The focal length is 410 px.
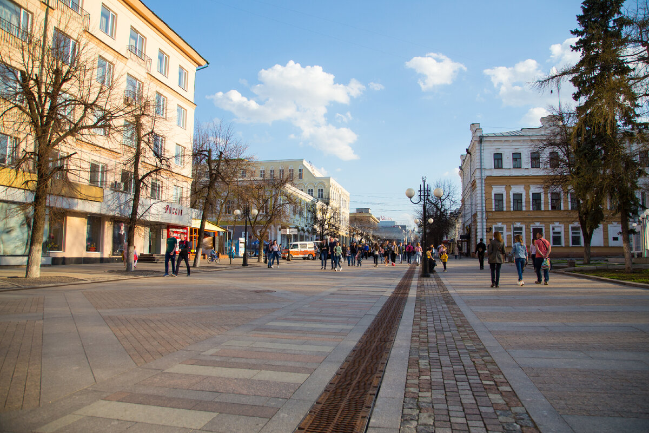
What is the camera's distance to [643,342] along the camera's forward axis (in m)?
5.68

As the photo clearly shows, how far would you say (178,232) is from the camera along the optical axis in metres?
35.3

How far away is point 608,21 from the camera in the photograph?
941 inches

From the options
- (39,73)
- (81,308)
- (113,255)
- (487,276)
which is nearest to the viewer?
(81,308)

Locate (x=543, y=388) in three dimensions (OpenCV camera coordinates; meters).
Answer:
(2.10, 1.65, 3.97)

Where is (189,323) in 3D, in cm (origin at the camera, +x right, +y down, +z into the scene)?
(-238, 188, 727)

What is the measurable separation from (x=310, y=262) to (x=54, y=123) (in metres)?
28.2

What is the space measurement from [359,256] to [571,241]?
110 ft

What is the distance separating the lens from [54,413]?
341 cm

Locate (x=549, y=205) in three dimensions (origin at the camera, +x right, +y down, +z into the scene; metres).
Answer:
(28.23, -1.32, 51.94)

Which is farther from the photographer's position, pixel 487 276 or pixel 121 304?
pixel 487 276

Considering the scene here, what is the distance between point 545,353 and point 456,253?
250 feet

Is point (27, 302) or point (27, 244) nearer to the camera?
point (27, 302)

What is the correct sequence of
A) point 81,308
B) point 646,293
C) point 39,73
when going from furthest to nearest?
1. point 39,73
2. point 646,293
3. point 81,308

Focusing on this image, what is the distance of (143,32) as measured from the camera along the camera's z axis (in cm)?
2995

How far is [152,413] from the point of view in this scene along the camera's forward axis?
3.41 metres

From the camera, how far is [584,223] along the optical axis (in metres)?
29.5

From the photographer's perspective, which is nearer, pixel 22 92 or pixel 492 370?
pixel 492 370

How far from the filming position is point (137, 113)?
1872 cm

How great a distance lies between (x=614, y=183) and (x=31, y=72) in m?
22.4

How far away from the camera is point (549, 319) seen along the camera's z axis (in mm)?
7660

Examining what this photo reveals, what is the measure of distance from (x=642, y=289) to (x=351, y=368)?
11.8 m

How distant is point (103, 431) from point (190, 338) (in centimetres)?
315
